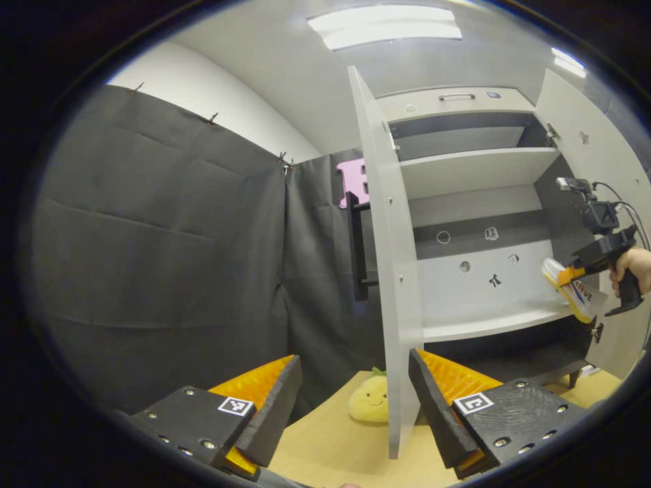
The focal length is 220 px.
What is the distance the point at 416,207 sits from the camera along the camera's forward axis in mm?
734

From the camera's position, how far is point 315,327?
1.188 m

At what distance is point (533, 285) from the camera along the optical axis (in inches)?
19.54

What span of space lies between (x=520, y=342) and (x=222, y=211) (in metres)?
1.454

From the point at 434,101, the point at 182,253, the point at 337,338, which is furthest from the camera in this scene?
the point at 337,338

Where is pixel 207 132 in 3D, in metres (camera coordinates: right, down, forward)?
(-0.721, -0.740, 0.986)

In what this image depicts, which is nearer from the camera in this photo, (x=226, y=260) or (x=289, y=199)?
(x=226, y=260)

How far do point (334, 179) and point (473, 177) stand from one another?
0.909 m

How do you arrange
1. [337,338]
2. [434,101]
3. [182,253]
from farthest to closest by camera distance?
1. [337,338]
2. [182,253]
3. [434,101]

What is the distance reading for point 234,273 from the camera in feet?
3.372

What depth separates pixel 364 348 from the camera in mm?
1053

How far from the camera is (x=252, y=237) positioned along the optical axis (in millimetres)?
1192

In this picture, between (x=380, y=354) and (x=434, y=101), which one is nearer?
(x=434, y=101)

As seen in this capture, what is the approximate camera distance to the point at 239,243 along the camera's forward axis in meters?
1.099

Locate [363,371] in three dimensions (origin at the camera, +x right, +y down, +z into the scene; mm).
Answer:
(185, 800, 990)

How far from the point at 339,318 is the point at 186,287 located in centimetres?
81.4

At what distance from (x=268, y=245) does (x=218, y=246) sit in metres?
0.348

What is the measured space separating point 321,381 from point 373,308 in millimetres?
666

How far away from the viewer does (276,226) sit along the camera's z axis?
1.376m

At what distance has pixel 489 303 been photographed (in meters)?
0.574

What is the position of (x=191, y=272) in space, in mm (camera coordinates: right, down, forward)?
(-599, 139, 824)

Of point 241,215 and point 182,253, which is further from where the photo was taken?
point 241,215

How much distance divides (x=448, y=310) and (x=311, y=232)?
91.6 centimetres
